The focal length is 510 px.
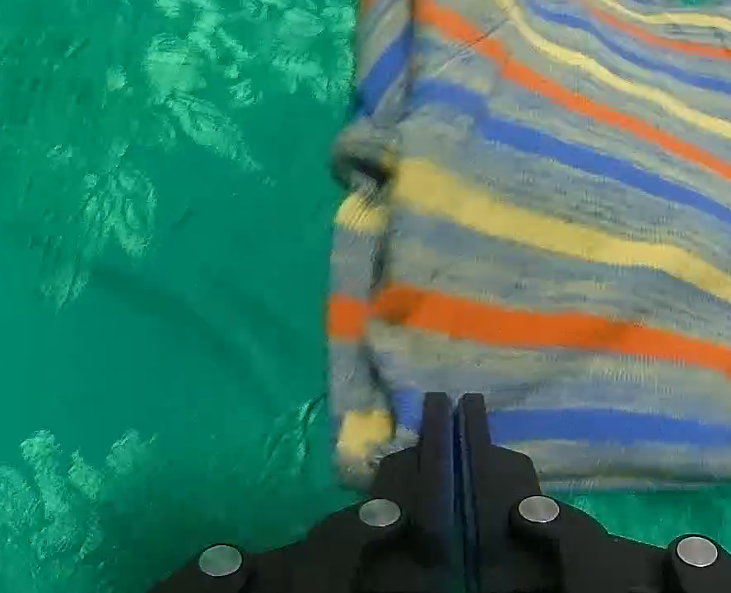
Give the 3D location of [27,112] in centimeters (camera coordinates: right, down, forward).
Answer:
(-11.6, -5.9, 13.3)

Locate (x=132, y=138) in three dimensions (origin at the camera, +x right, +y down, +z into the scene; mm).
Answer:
(-72, -46, 136)

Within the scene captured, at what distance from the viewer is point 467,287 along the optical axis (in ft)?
0.403

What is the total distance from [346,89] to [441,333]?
0.303 ft

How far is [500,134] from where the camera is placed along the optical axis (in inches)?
5.43

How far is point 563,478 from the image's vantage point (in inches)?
4.49

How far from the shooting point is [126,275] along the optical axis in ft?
0.386

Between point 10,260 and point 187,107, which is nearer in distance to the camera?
point 10,260

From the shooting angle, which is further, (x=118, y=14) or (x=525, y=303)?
(x=118, y=14)

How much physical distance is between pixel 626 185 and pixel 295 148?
104 millimetres

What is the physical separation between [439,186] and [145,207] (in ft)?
0.260

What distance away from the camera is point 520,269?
125 mm

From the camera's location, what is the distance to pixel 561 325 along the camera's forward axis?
123mm

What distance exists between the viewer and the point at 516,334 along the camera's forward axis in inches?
4.75

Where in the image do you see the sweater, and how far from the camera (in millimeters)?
(573, 196), 135 millimeters

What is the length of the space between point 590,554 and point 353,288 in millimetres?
82

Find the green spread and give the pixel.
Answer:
(36, 189)

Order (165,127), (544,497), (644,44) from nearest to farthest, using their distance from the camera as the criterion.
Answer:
1. (544,497)
2. (165,127)
3. (644,44)

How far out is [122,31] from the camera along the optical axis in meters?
0.156
